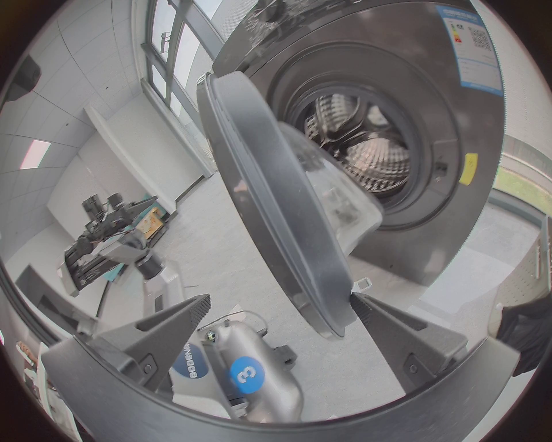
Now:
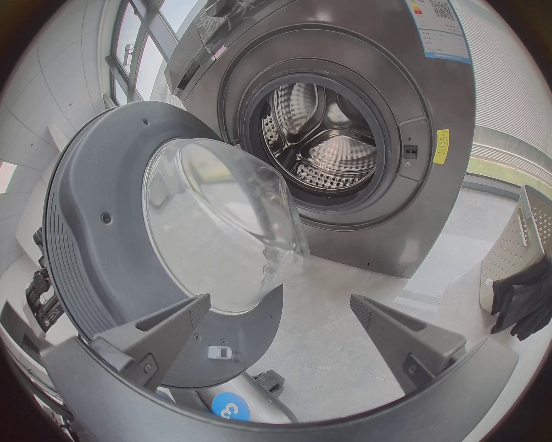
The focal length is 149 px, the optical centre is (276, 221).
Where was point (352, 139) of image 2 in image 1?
[391, 142]
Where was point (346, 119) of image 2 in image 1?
[386, 122]
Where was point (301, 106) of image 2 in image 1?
[342, 107]
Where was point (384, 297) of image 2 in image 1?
[399, 301]
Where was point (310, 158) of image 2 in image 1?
[347, 156]
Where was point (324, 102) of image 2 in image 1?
[366, 105]
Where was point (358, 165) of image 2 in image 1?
[395, 168]
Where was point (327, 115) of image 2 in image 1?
[367, 116]
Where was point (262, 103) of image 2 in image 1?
[308, 107]
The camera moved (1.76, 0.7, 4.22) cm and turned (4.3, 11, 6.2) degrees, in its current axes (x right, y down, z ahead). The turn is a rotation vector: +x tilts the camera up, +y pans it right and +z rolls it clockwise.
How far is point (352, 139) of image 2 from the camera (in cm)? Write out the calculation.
Same point in image 1: (391, 142)
Lens distortion: too large to triangulate
Depth ~ 43.7 cm
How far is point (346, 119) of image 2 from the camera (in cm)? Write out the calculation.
Same point in image 1: (386, 122)
Lens distortion: too large to triangulate
Depth ~ 39.4 cm
